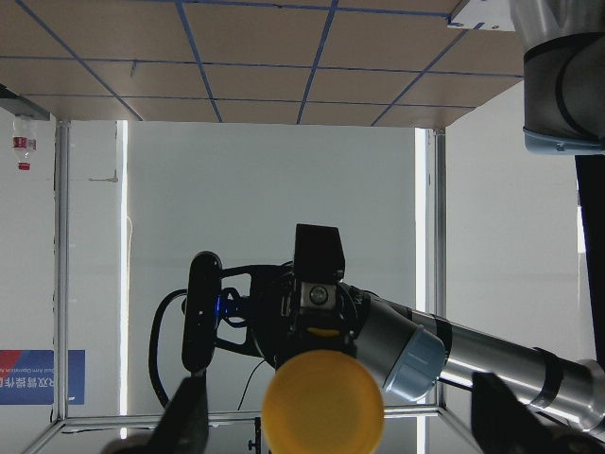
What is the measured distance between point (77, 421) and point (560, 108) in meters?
1.436

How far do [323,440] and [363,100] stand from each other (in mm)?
1101

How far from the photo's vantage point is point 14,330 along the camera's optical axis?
2.358 metres

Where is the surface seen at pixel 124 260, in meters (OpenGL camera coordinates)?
(-1.001, -0.186, -2.443)

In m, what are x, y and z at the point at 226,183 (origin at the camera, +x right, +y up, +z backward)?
(-0.443, 0.250, -2.497)

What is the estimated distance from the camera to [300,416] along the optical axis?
0.148 meters

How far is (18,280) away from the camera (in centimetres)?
236.0

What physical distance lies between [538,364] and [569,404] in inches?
2.49

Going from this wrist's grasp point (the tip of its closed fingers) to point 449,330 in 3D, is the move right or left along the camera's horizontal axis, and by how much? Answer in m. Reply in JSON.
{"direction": "right", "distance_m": 0.178}

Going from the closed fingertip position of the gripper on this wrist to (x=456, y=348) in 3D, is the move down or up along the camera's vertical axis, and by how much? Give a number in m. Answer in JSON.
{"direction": "down", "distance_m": 0.098}

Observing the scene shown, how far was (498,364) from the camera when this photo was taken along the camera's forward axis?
22.40 inches

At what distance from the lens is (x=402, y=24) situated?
739mm

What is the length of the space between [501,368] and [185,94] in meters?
0.925

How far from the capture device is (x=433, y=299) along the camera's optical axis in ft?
4.721

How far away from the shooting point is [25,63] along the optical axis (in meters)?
0.899

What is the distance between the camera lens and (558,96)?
1.784 feet

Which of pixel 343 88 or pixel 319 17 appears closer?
pixel 319 17

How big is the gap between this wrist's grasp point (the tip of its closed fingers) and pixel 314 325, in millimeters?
58

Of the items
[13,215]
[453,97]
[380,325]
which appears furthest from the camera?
[13,215]

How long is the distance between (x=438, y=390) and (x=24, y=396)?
219.2 centimetres

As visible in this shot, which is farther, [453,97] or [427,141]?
[427,141]

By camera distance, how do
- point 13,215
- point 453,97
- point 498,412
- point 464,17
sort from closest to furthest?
point 498,412, point 464,17, point 453,97, point 13,215

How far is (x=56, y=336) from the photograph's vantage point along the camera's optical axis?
1.285 metres

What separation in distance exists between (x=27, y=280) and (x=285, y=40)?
2.229 meters

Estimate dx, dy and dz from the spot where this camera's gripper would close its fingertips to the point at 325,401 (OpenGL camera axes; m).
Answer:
(-0.005, -0.002, 0.011)

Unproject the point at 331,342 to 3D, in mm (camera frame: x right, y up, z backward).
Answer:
(13, -57, -216)

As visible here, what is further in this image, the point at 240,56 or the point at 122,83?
the point at 122,83
